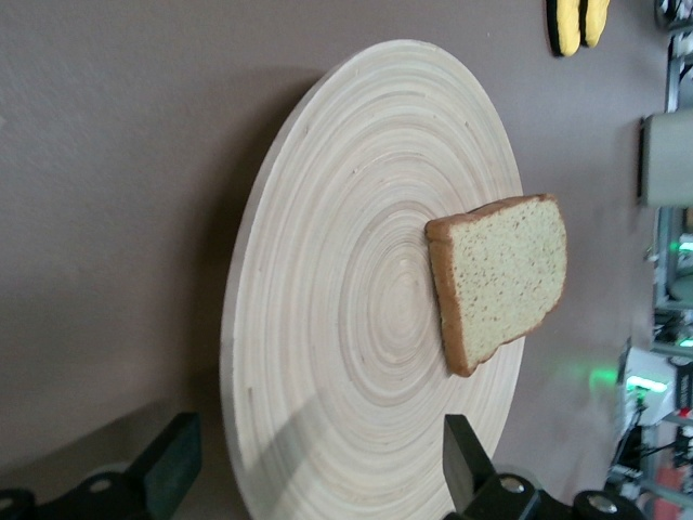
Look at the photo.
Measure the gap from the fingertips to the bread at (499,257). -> 199 millimeters
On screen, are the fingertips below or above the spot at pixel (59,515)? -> above
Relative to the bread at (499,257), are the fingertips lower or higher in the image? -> lower
